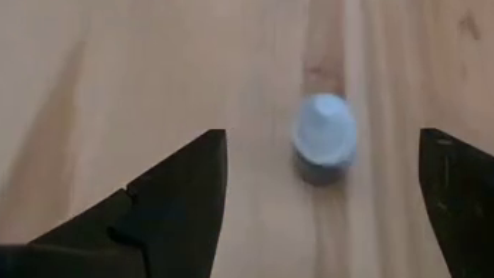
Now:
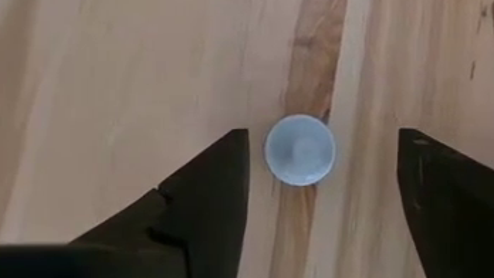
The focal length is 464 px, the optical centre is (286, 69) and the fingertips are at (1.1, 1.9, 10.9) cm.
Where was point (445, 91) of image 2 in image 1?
[445, 93]
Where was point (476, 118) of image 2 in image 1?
[478, 110]
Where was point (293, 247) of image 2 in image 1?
[334, 251]
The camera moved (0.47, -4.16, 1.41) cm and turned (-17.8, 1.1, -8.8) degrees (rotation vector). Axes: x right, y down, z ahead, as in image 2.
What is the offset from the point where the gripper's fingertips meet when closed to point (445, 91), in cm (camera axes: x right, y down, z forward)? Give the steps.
Match in image 1: (445, 93)
Lens distortion: small
With the camera's turn undone = (445, 93) rotated by (17.8, -1.1, 8.8) degrees = (444, -29)
Shift in y = -29 - 91 = -120 px
Pixels from centre = -29 - 69 = -98 px
Depth = (focal length * move down - pixels from centre * move ahead) / shift = (464 * (-4.16) - (-98) * 1.41) / (-120) = (-1930.24 - (-138.18)) / (-120) = -1792.06 / (-120) = 14.9 cm
Right of the camera = (x - centre x) * depth / focal length = (445 - 286) * 14.9 / 464 = 5.1 cm
Down from the camera = (y - centre y) * depth / focal length = (91 - 69) * 14.9 / 464 = 0.7 cm
From the fingertips = (right, down, depth) - fingertips = (5.1, 0.7, 14.9) - (1.1, 1.9, 10.9) = (4.0, -1.2, 4.0) cm
Between the fingers? no
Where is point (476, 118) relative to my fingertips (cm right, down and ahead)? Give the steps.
Match in image 1: (478, 110)
Lens distortion: small
With the camera's turn undone = (478, 110) rotated by (17.8, -1.1, 8.8) degrees = (472, -6)
Shift in y = -6 - 118 = -124 px
Pixels from centre = -6 - 69 = -75 px
Depth = (focal length * move down - pixels from centre * move ahead) / shift = (464 * (-4.16) - (-75) * 1.41) / (-124) = (-1930.24 - (-105.75)) / (-124) = -1824.49 / (-124) = 14.7 cm
Right of the camera = (x - centre x) * depth / focal length = (476 - 286) * 14.7 / 464 = 6.0 cm
Down from the camera = (y - centre y) * depth / focal length = (118 - 69) * 14.7 / 464 = 1.6 cm
From the fingertips = (right, down, depth) - fingertips = (6.0, 1.6, 14.7) - (1.1, 1.9, 10.9) = (4.9, -0.3, 3.8) cm
Between the fingers? no
